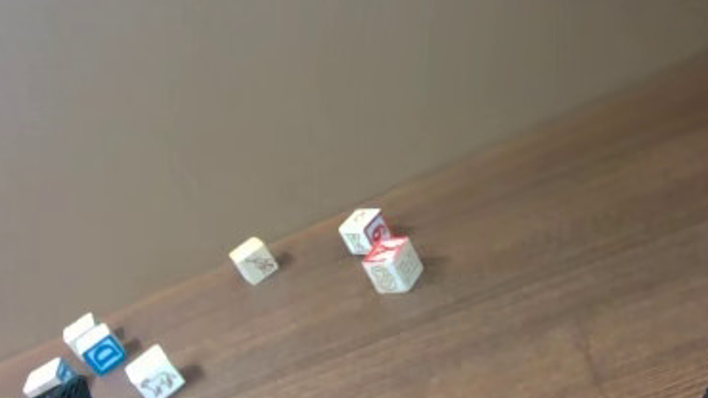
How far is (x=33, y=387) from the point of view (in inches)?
22.03

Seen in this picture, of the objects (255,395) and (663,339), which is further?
(255,395)

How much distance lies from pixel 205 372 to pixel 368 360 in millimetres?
156

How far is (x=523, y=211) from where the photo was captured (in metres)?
0.484

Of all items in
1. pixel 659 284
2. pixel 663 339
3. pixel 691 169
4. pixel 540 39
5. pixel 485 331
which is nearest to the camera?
pixel 663 339

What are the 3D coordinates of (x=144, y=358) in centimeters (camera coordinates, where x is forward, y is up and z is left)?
(50.1, -12.6, 16.4)

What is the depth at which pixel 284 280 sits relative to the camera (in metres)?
0.575

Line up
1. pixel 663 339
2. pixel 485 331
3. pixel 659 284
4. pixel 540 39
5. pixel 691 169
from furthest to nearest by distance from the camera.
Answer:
pixel 540 39, pixel 691 169, pixel 485 331, pixel 659 284, pixel 663 339

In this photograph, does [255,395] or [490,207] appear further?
[490,207]

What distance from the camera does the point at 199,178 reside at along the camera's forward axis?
64.1 centimetres

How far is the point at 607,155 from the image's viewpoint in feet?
1.623

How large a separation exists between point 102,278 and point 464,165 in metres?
0.407

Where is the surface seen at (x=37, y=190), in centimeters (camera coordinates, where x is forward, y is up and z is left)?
(64.6, 0.9, 31.8)

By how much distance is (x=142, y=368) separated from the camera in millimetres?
491

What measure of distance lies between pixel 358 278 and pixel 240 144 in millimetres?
200

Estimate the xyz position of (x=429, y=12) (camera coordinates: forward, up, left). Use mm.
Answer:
(568, 172, -71)

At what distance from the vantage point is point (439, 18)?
0.570m

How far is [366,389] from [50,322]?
1.544ft

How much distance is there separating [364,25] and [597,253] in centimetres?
30.3

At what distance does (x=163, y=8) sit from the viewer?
56.8cm

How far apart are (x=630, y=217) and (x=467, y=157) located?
220 mm

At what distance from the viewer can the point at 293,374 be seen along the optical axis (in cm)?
44.6
